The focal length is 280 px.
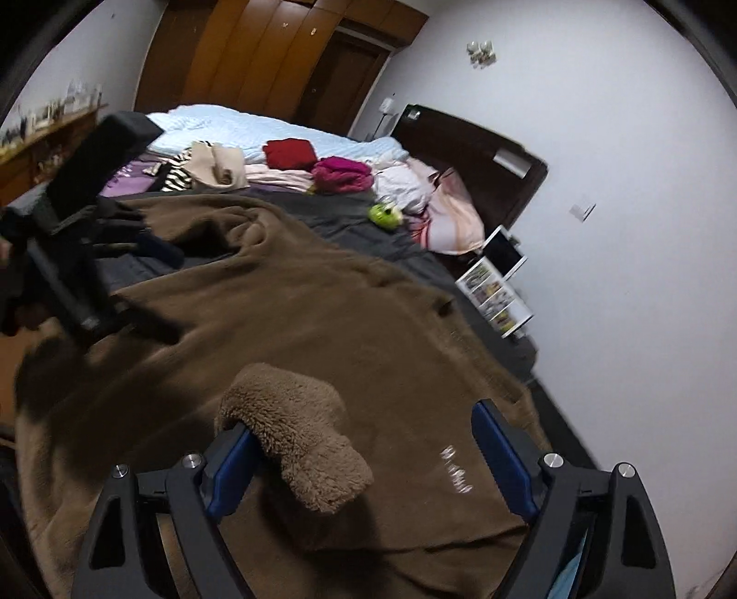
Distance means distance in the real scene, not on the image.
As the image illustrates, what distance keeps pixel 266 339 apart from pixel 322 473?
200 millimetres

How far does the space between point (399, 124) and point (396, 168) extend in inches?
46.93

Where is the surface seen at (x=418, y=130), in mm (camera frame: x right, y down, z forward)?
(362, -1511, 1827)

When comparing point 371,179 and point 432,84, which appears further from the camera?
point 432,84

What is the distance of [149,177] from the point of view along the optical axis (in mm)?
742

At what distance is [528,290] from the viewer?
1035 mm

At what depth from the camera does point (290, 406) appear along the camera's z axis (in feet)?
0.35

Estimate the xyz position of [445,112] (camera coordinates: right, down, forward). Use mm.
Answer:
(528, -1540, 1599)

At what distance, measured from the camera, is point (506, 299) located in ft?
2.76

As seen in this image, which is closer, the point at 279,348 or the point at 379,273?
the point at 279,348

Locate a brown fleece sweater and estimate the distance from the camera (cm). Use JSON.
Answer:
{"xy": [344, 332], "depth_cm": 32.2}

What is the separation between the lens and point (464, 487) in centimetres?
24.0

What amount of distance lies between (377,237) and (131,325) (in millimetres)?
487

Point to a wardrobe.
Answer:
[277, 56]

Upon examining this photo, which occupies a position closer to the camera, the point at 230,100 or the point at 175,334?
the point at 175,334

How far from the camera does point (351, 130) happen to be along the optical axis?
3430 mm

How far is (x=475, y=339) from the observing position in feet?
1.37

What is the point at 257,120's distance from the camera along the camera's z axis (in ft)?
4.84

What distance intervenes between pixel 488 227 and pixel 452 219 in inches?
7.87
